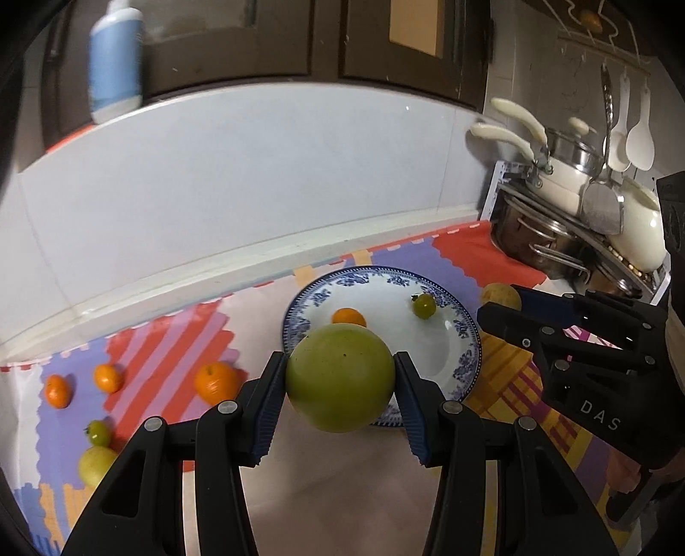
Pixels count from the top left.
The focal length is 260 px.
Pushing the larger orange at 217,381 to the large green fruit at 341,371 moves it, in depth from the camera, closer
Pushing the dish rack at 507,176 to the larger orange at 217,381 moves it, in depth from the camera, closer
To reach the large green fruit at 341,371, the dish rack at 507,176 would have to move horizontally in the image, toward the left.
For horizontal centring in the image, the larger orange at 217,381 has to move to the right.
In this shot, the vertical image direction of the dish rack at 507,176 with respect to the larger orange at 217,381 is up.
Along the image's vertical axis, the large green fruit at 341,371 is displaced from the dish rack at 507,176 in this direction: down.
